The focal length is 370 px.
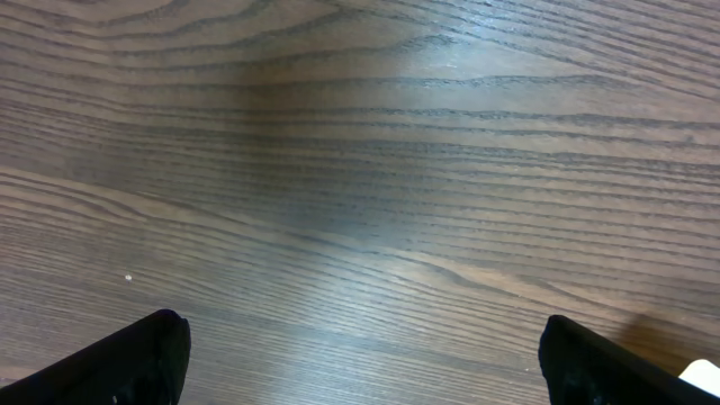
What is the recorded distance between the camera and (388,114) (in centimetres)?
19.1

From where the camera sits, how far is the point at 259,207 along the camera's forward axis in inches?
8.39

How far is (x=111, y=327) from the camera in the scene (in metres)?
0.25

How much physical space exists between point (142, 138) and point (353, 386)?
215mm

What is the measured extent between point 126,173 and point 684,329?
362mm

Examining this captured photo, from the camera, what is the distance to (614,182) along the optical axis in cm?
20.1

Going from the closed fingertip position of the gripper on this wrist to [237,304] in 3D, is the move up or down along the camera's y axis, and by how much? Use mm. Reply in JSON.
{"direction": "down", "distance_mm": 33}

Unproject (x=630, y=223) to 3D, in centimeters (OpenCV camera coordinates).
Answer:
(15.7, 1.1, 21.0)

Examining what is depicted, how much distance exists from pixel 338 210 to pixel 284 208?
31mm

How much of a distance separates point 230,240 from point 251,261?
0.061 feet

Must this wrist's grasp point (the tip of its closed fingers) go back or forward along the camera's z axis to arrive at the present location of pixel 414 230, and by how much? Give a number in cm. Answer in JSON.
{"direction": "forward", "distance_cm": 12.1}

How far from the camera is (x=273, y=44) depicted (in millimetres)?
180

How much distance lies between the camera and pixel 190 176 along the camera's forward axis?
207 mm

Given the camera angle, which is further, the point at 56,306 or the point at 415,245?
the point at 56,306

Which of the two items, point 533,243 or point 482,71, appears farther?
point 533,243

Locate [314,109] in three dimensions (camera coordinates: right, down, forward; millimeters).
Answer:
(-24, -49, 191)

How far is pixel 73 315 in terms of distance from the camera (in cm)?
24.8

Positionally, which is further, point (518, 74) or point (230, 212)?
point (230, 212)

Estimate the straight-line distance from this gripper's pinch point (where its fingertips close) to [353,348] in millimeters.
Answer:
170

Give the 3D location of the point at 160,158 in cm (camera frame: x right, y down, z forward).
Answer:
(-11.2, -2.6, 20.3)

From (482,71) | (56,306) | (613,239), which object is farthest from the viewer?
(56,306)

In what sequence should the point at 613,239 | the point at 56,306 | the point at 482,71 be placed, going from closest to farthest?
the point at 482,71, the point at 613,239, the point at 56,306

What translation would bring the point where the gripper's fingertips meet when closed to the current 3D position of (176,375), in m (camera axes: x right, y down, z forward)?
(-0.047, 0.011, -0.001)

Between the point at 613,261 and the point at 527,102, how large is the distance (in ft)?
0.38

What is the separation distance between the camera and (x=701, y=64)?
0.582ft

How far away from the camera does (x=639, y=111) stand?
186 millimetres

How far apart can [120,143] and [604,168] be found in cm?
26.7
